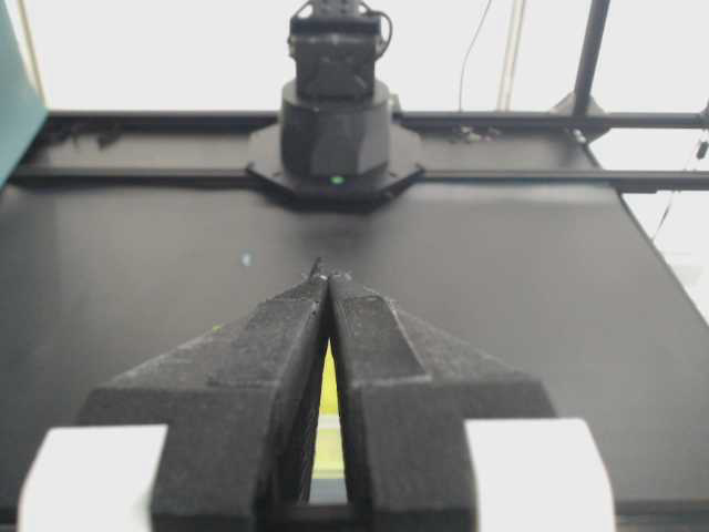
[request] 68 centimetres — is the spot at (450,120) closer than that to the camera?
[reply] no
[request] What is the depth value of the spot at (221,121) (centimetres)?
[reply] 94 centimetres
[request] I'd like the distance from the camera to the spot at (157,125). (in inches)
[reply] 37 inches
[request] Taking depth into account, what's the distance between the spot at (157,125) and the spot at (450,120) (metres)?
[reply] 0.39 metres
